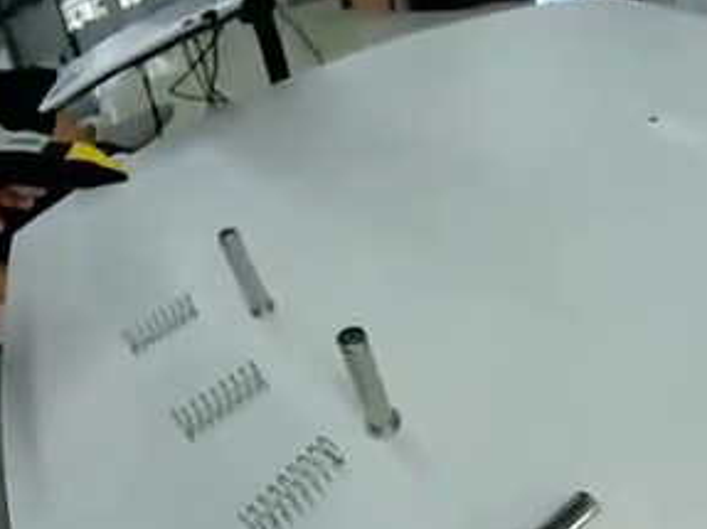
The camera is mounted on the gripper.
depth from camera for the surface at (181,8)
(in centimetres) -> About 64.2 cm.
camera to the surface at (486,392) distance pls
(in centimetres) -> About 22.7 cm.
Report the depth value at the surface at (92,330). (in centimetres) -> About 35.6 cm.
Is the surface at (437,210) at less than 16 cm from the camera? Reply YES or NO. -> NO.
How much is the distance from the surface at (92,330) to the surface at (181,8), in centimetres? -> About 49.9 cm.
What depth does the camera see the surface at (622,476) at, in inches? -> About 6.9 in.
